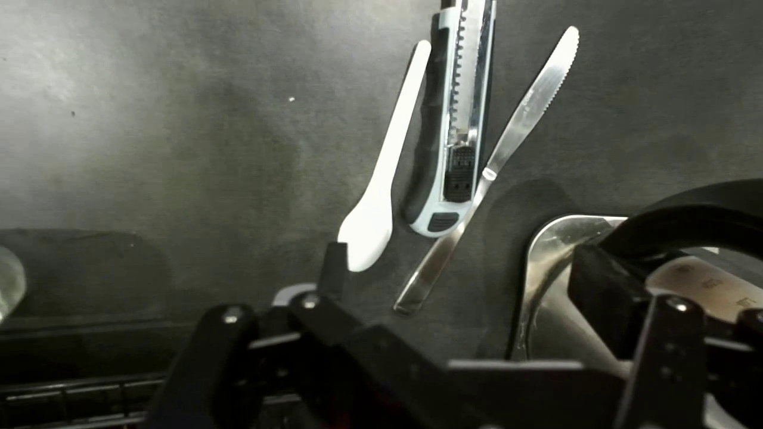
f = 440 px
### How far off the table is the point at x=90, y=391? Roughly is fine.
Measured up from the table, the point at x=90, y=391 is at 47 mm.

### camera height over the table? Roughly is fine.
The camera is 266 mm above the table.

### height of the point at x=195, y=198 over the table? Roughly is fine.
Measured up from the table, the point at x=195, y=198 is at 0 mm.

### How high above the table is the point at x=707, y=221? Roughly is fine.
Measured up from the table, the point at x=707, y=221 is at 121 mm.

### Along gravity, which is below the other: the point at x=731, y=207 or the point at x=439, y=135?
The one that's lower is the point at x=439, y=135.

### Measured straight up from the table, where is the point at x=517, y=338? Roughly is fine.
The point at x=517, y=338 is 15 mm above the table.

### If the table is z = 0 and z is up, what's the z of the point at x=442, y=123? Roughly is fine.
Relative to the table, the height of the point at x=442, y=123 is 20 mm.

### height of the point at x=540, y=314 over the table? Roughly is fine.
Measured up from the table, the point at x=540, y=314 is at 30 mm.

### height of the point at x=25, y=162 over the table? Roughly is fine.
Relative to the table, the height of the point at x=25, y=162 is 0 mm.

